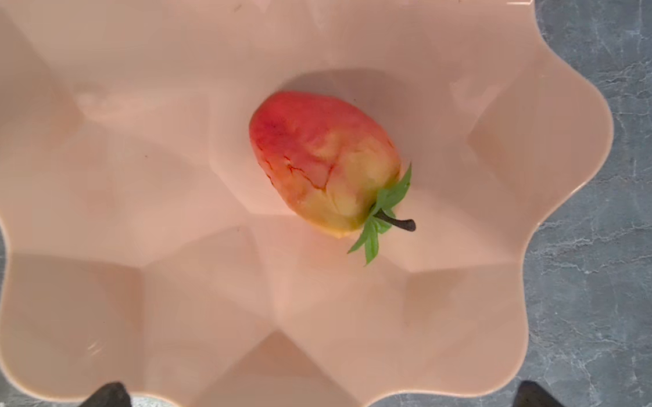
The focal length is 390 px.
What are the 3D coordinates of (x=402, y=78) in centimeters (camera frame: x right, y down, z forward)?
(3.9, -6.1, 20.2)

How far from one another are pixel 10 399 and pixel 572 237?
32.0cm

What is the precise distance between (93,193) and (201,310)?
0.070 meters

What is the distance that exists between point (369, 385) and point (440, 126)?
120 mm

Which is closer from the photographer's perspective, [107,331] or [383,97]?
[107,331]

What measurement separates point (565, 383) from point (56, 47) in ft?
1.016

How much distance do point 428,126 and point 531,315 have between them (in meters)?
0.123

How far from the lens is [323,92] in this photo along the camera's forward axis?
0.672 ft

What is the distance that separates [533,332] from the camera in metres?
0.233

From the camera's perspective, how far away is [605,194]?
0.772ft

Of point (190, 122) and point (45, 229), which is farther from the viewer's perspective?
point (190, 122)

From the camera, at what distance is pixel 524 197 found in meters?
0.175

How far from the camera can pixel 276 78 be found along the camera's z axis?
0.201 metres

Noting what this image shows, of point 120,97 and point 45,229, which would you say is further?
point 120,97

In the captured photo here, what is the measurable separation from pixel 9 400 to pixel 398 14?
27.1cm

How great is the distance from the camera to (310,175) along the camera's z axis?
163 millimetres

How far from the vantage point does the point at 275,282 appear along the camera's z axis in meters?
0.199

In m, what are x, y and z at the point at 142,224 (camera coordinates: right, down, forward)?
(-0.089, 0.009, 0.188)

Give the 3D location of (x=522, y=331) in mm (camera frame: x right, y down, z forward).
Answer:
(79, 48, 161)

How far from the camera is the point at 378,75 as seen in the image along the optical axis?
204 millimetres

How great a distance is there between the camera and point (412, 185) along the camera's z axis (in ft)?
0.674
